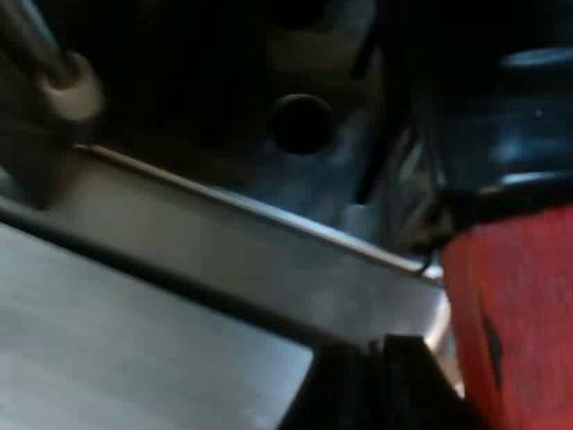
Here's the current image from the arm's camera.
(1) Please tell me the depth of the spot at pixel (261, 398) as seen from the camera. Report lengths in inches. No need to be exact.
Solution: Approximately 9 inches
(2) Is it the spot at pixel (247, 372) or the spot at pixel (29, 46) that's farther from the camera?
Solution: The spot at pixel (247, 372)
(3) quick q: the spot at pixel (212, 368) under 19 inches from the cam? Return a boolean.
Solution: True
